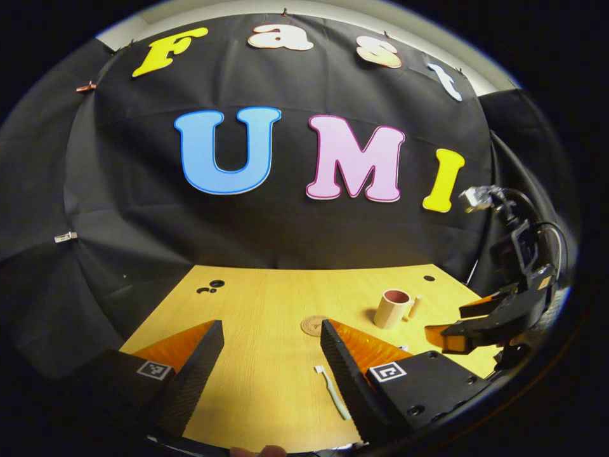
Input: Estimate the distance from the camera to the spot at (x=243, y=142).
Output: ~54.9 cm
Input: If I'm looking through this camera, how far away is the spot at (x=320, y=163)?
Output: ~62.3 cm
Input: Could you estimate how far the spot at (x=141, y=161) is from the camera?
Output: ~47.7 cm
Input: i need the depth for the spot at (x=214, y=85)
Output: ~44.0 cm
